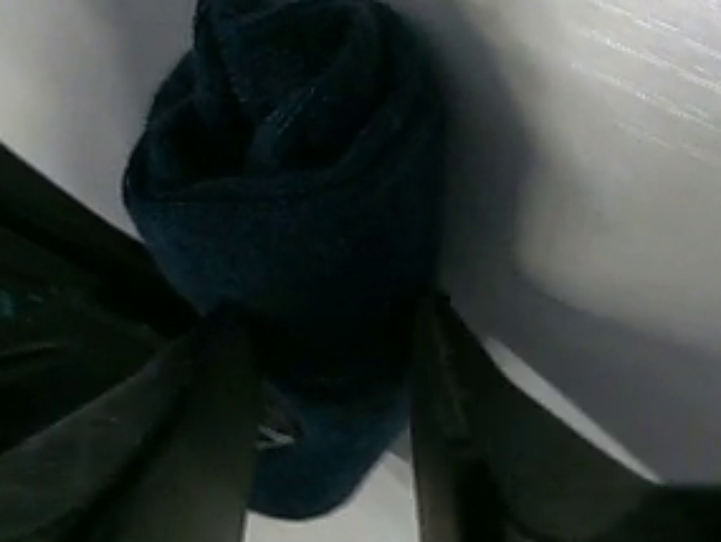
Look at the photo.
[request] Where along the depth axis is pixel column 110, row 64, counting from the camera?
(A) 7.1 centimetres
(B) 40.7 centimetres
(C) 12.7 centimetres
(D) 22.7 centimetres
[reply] D
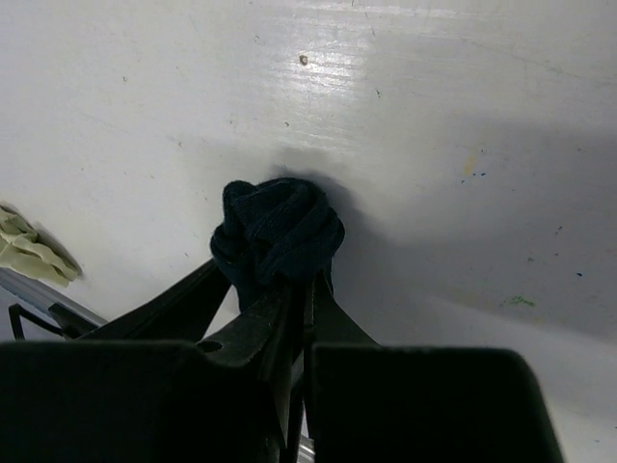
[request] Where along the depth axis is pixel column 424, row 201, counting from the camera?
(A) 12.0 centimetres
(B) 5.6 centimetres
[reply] A
